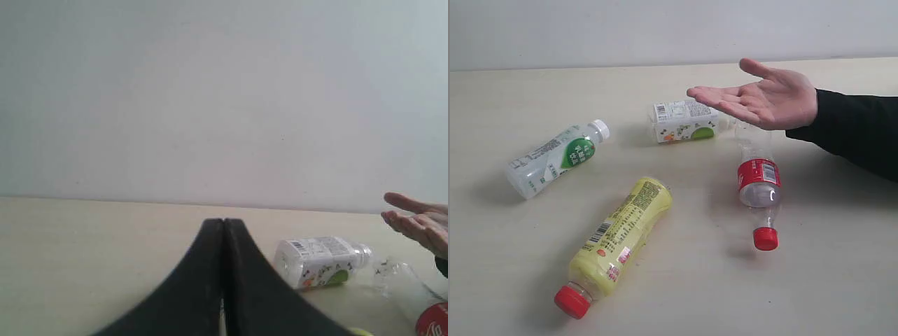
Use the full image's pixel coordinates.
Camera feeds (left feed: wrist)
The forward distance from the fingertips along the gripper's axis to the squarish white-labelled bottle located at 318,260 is 32.0 cm.
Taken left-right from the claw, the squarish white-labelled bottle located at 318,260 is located 14.0 cm to the right.
